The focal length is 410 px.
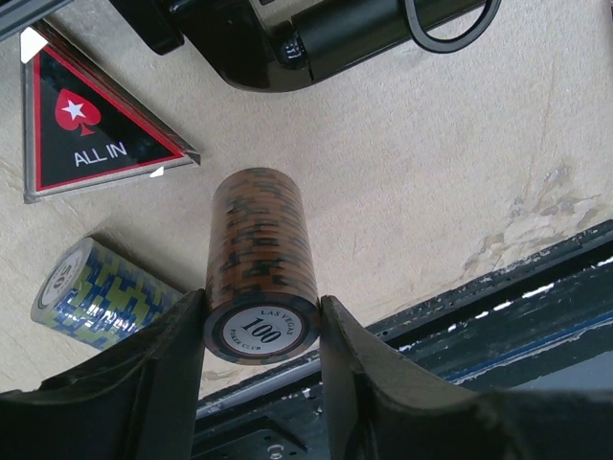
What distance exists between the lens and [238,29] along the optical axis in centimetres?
10.2

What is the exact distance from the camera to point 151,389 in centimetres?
8.2

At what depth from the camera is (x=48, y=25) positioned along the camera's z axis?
0.125 meters

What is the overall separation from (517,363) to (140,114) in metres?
0.307

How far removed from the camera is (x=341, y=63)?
5.21 inches

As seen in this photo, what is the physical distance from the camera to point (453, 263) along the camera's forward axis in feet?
0.778

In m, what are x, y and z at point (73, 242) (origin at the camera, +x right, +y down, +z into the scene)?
(-0.106, 0.006, 0.181)

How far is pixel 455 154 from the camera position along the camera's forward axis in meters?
0.187

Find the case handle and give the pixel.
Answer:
(448,14)

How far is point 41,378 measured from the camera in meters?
0.240

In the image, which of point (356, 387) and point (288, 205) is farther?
point (288, 205)

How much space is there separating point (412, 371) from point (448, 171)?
131 millimetres

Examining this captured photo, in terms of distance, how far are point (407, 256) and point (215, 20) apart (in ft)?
0.534

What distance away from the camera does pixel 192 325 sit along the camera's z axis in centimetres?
12.1

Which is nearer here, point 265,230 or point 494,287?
point 265,230

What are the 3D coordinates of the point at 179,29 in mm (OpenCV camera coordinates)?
(-30, -47, 96)

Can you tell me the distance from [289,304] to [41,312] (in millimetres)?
104

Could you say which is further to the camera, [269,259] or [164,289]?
[164,289]
